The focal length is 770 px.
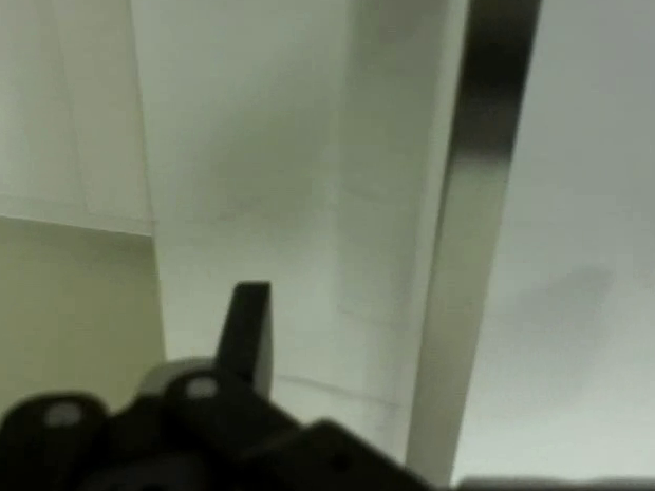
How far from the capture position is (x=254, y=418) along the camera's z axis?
0.107m

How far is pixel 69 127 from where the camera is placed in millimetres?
637

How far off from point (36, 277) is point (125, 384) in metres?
0.156

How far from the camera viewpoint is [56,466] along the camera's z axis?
0.097 m

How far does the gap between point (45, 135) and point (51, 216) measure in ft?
0.312

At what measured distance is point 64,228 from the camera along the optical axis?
739 millimetres

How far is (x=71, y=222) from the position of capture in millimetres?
715

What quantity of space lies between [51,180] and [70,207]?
32mm

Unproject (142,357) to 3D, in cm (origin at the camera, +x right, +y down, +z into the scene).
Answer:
(-14.8, 8.9, 62.2)

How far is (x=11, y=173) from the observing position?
0.686 metres

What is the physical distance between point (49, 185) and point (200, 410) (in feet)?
2.048

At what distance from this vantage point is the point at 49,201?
696mm

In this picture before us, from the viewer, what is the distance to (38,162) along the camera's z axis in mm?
670

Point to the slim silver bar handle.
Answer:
(480, 177)

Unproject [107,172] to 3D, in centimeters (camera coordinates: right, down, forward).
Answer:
(-18.8, -6.2, 66.0)
